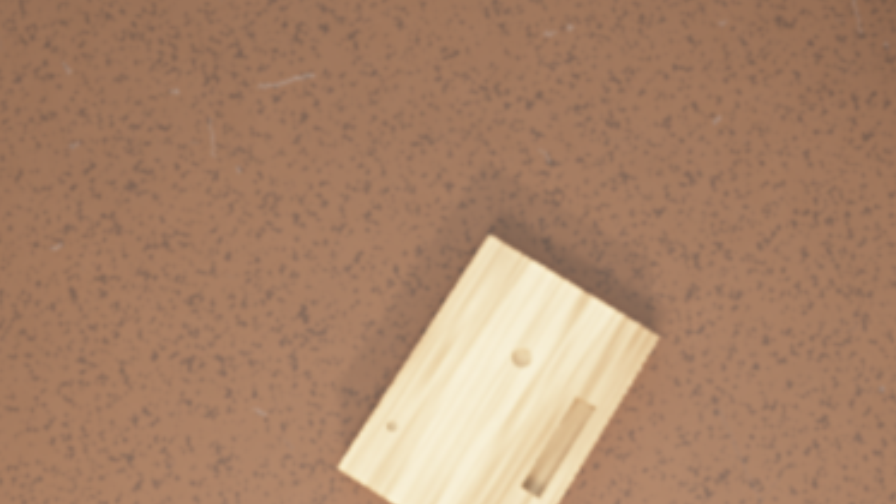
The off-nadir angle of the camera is 16°.
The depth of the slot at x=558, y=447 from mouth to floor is 0.8 cm.
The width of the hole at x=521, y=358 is 0.8 cm.
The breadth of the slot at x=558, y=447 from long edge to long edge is 0.9 cm.
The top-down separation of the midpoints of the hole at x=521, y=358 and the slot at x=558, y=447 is 3.8 cm.
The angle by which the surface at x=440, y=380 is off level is 0°.
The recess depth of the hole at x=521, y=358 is 0.4 cm.
